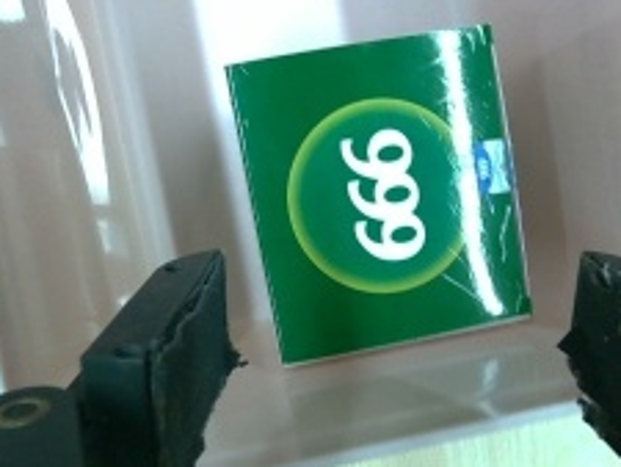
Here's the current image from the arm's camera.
### How far does the surface at (398, 216) lie from the point of view of this shot?
about 169 millimeters

### the green packet at (379, 194) or the point at (385, 413) nearer to camera
the point at (385, 413)

### Depth to the surface at (103, 357), please.
about 70 millimeters

### is the surface at (136, 451) behind the surface at (401, 62) depth-wise
no

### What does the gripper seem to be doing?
Reaching to pick up a box

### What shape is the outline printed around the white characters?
It is a circle.

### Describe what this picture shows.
A shiny green box with white digits inside a lighter green ring lies in a glossy, pale container between two worn black gripper jaws.

